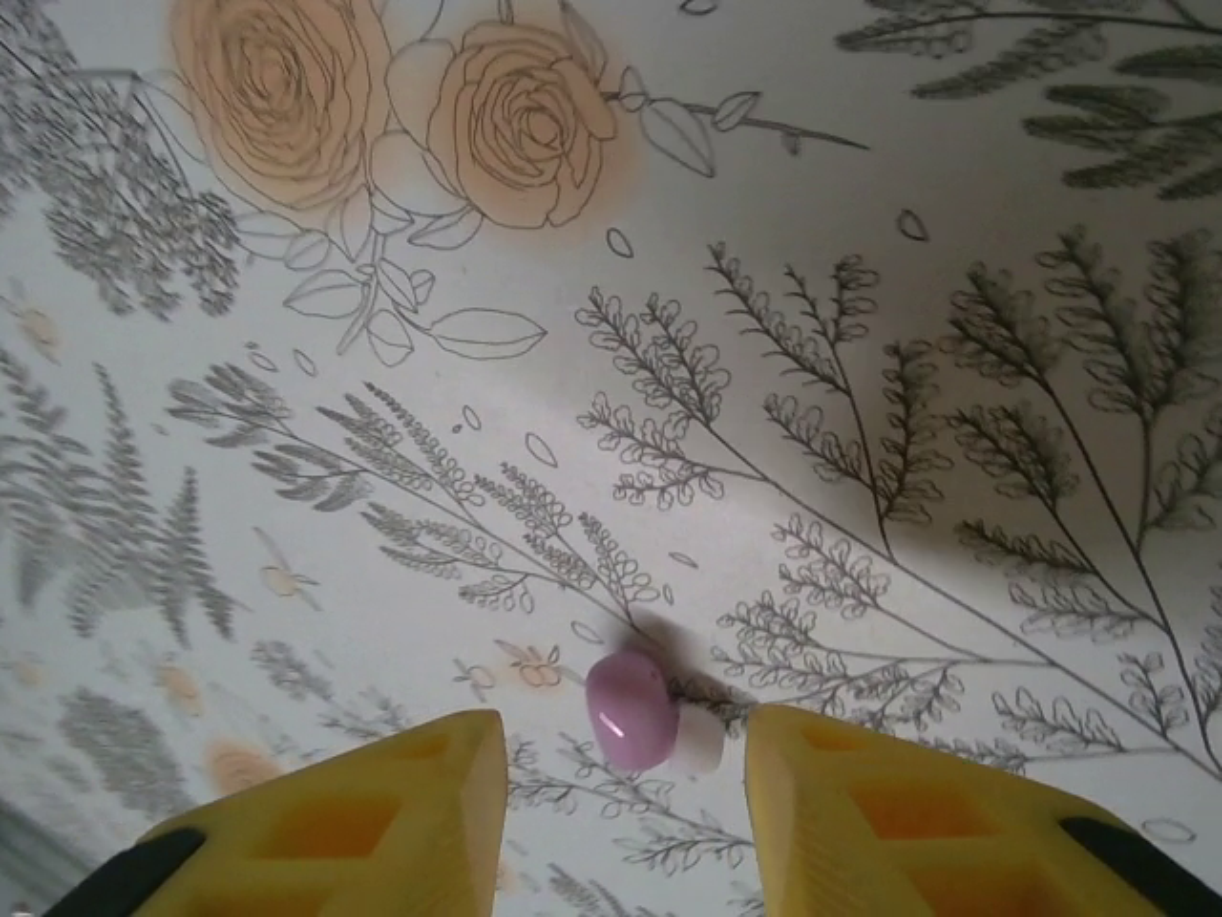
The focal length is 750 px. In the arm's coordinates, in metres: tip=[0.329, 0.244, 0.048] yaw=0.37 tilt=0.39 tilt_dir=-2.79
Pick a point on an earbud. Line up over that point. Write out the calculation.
Earbud: pixel (631, 707)
Where the gripper would land: (703, 590)
Error right in the picture ≈ -0.009 m
Error up in the picture ≈ -0.018 m
Picture right, in the arm's axes = (cos(yaw), sin(yaw)) = (cos(0.37), sin(0.37)) = (0.932, 0.362)
Picture up, in the arm's axes = (-sin(yaw), cos(yaw)) = (-0.362, 0.932)
Move = error right · picture right + error up · picture up = -0.009 · (0.932, 0.362) + (-0.018) · (-0.362, 0.932) = (-0.002, -0.020) m
Goal = tip + move = (0.329, 0.244) + (-0.002, -0.020) = (0.327, 0.224) m
Distance to move = √((-0.002)² + (-0.020)²) = 0.02010 m
Lined up before the move (within 0.02 m)? 0.02010 ≥ 0.02, so no
